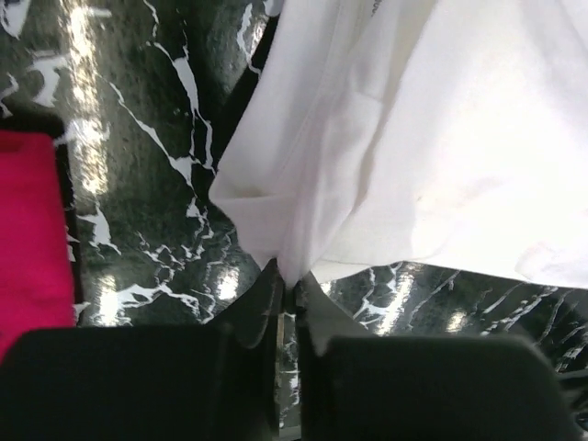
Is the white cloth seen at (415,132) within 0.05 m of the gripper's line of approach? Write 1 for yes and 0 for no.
0
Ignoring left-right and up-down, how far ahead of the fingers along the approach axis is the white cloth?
0.048 m
